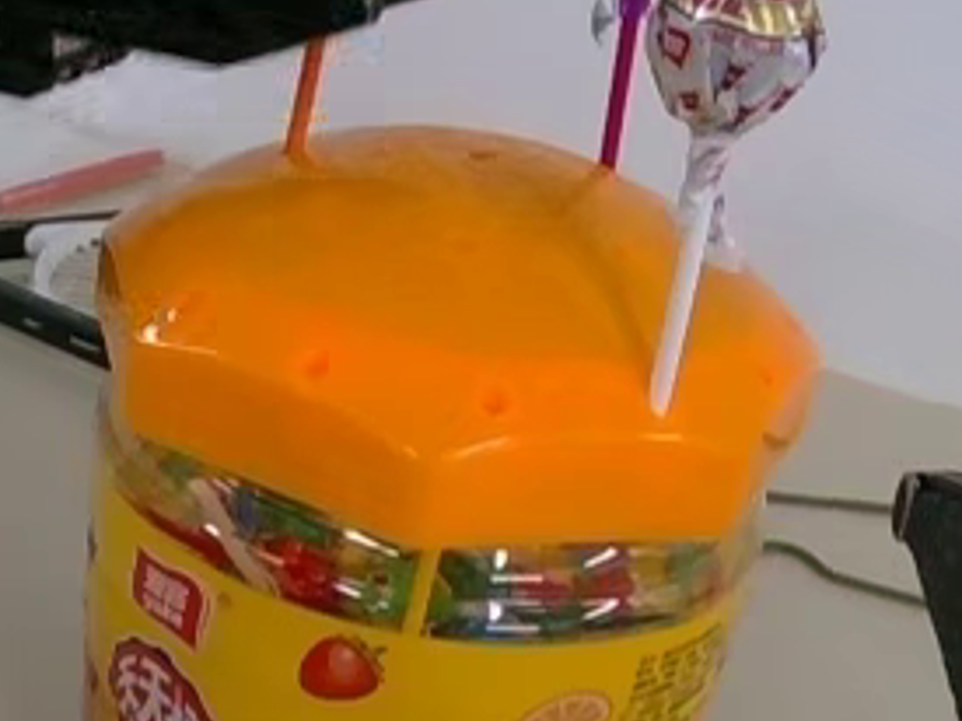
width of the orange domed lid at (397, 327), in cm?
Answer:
roughly 12.2 cm
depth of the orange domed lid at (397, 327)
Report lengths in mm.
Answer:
The orange domed lid at (397, 327) sits about 224 mm away.
